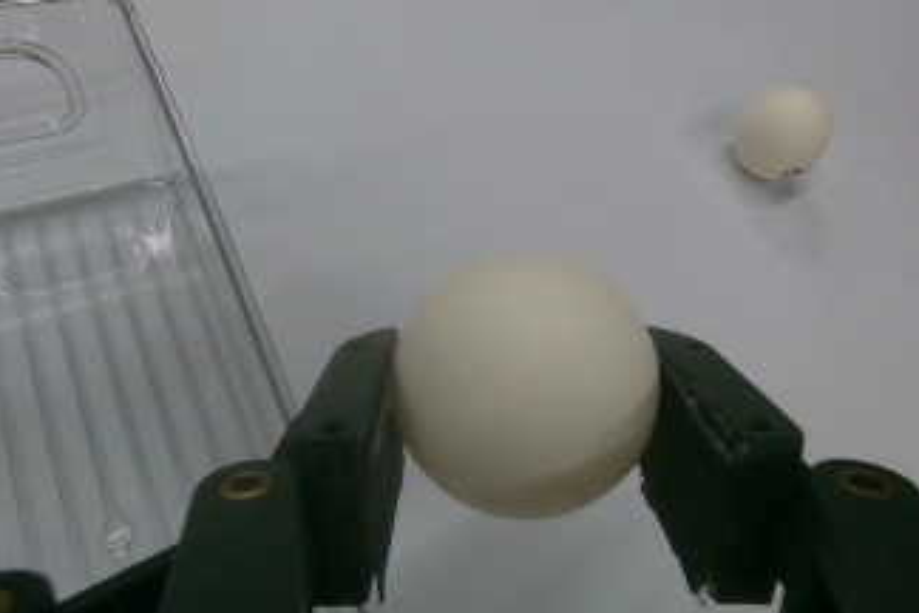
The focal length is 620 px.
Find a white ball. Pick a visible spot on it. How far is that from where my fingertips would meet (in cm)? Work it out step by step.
Where the fingertips would meet: pixel (512, 381), depth ≈ 11.4 cm
White ball: pixel (784, 131), depth ≈ 26.3 cm
Ahead = object depth - fingertip depth = 26.3 - 11.4 = 14.9 cm
Right of the fingertips ≈ 13.0 cm
Down from the fingertips ≈ -9.7 cm
Distance = √(ahead² + right² + down²) = √(14.9² + 13.0² + (-9.7)²) = 22.0 cm
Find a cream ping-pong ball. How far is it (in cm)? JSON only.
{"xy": [528, 367], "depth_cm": 7.0}
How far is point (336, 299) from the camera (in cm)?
22.0
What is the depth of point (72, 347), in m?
0.194
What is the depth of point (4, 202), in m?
0.212
